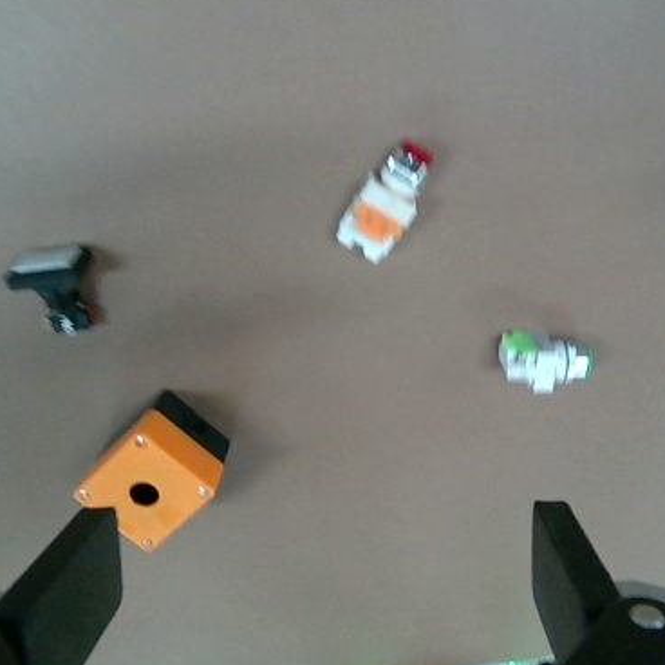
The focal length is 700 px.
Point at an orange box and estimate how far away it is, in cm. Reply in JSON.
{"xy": [161, 472], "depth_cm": 49.7}
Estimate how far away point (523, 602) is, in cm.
62.0
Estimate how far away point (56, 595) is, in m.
0.120
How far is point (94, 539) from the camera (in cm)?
13.7
